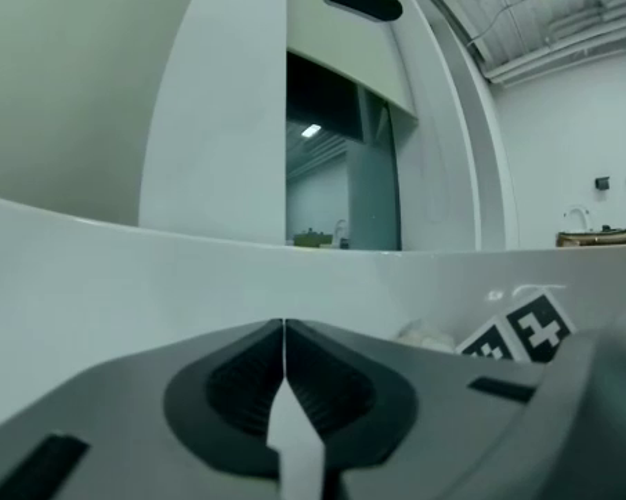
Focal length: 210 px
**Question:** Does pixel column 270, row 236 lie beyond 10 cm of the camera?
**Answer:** yes

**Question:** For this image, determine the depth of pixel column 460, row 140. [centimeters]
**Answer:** 74.9

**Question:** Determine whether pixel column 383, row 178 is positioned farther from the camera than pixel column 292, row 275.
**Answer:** yes

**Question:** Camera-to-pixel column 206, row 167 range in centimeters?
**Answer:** 25.1

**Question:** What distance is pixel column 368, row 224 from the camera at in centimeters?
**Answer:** 121.7

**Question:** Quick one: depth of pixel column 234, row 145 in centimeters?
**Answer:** 27.0

